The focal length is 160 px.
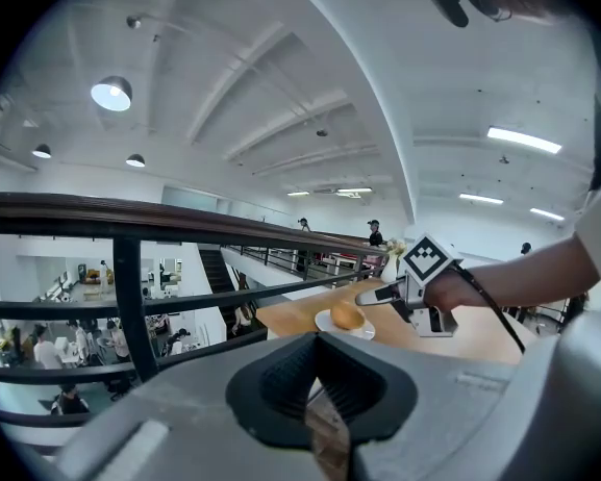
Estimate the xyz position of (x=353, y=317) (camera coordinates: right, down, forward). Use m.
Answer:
(0.123, 0.179, 0.330)

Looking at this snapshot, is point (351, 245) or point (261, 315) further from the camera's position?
point (351, 245)

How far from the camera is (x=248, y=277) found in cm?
478.5

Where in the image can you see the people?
(375, 231)

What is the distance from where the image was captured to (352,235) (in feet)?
18.950

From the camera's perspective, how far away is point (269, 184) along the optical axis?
694.7 cm

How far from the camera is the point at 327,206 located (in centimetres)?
646.6

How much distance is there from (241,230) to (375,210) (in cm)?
588.9

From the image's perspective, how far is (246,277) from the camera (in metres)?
4.856

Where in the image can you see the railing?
[129,214]

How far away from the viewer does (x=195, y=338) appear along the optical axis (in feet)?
9.817

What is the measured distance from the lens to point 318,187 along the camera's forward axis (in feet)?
19.695

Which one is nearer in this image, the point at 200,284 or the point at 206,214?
the point at 206,214

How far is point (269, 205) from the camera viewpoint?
6945 mm

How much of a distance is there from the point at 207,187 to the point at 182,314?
4.387 m

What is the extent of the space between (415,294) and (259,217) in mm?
6797

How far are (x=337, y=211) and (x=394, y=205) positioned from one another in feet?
7.096

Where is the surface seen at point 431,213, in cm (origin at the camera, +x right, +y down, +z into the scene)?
(439.7, -96.3, 430.4)

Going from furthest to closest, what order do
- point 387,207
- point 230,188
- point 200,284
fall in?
point 230,188 > point 387,207 > point 200,284
